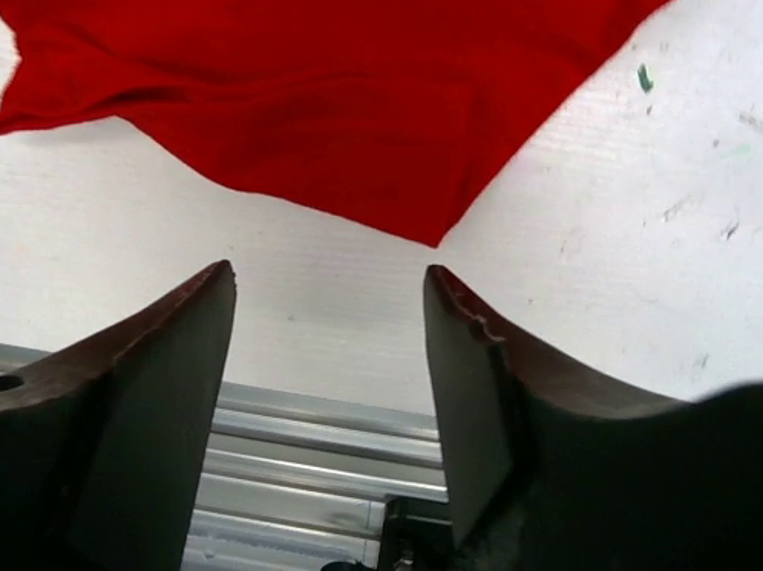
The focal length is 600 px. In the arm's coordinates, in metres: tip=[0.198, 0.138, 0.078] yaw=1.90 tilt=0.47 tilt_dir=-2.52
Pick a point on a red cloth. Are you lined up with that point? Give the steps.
Red cloth: pixel (343, 20)
Where the gripper would land: (361, 185)
Error right in the image ≈ -0.006 m
Error up in the image ≈ 0.054 m
Image right, in the arm's axes = (cos(yaw), sin(yaw)) = (cos(1.90), sin(1.90)) = (-0.323, 0.946)
Image up, in the arm's axes = (-sin(yaw), cos(yaw)) = (-0.946, -0.323)
Move = error right × image right + error up × image up = -0.006 × (-0.323, 0.946) + 0.054 × (-0.946, -0.323) = (-0.049, -0.023) m
Target = tip + move = (0.198, 0.138) + (-0.049, -0.023) = (0.149, 0.115) m
Distance to move = √((-0.049)² + (-0.023)²) = 0.054 m
Lined up (within 0.02 m)? 0.054 ≥ 0.02, so no
